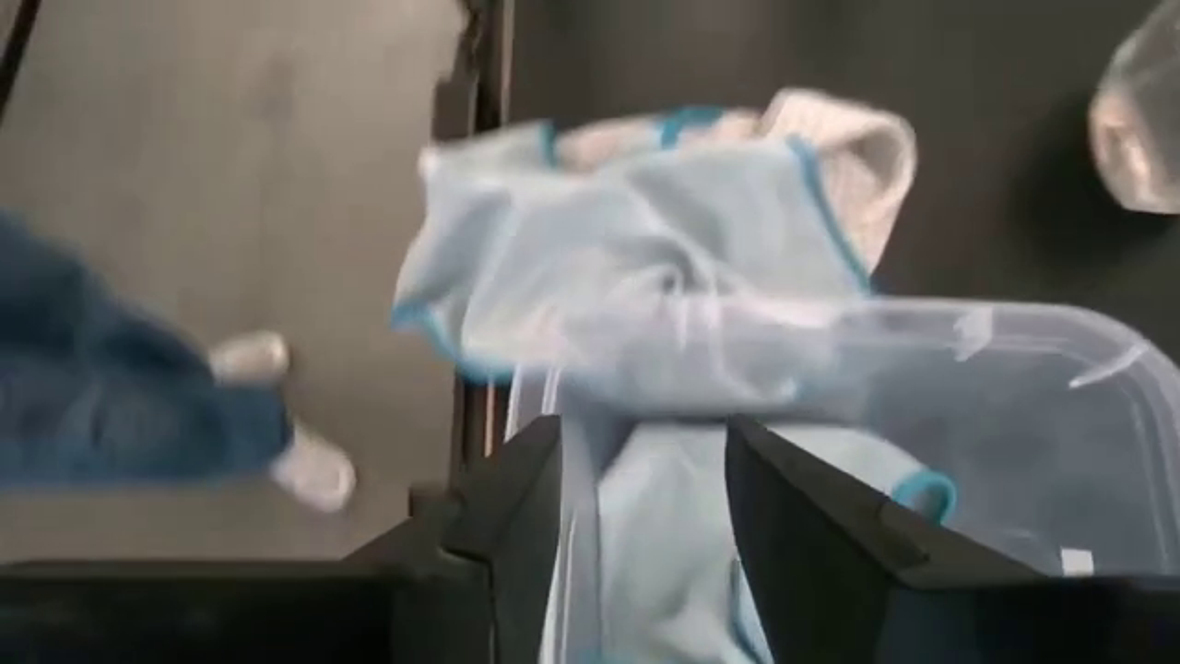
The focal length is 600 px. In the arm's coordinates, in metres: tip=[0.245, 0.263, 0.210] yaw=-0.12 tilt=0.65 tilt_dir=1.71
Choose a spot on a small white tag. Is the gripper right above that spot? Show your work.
Small white tag: at (1075, 556)
Where the gripper would land: (684, 469)
Error right in the image ≈ 0.119 m
Error up in the image ≈ -0.028 m
Image right, in the arm's axes = (cos(yaw), sin(yaw)) = (cos(-0.12), sin(-0.12)) = (0.993, -0.120)
Image up, in the arm's axes = (-sin(yaw), cos(yaw)) = (0.120, 0.993)
Move = error right * image right + error up * image up = 0.119 * (0.993, -0.120) + (-0.028) * (0.120, 0.993) = (0.115, -0.042) m
Goal = tip + move = (0.245, 0.263) + (0.115, -0.042) = (0.360, 0.221) m
Distance to move = sqrt(0.115^2 + (-0.042)^2) = 0.122 m
Lined up (within 0.02 m)? 0.122 >= 0.02, so no
